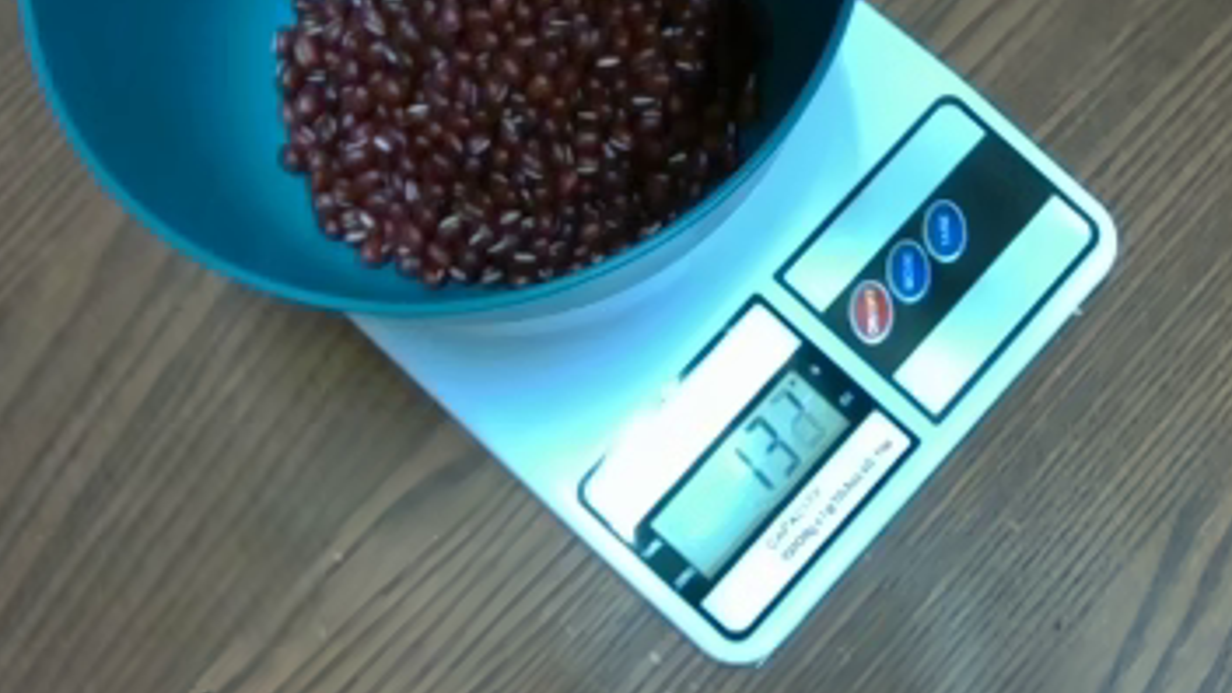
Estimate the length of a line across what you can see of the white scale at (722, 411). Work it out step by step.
True size ≈ 15.1 cm
Opposite edges: (547, 506), (953, 75)
Size in the image = √((953 - 547)² + (506 - 75)²) = 592 px
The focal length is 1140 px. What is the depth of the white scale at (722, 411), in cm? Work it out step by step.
Distance = focal length · true size / size in the image = 1140 · 15.1 / 592 = 29.1 cm
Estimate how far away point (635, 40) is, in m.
0.26
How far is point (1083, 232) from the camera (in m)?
0.29
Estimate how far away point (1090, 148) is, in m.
0.31
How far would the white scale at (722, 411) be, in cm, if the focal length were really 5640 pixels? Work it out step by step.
Distance = focal length · true size / size in the image = 5640 · 15.1 / 592 = 143.9 cm
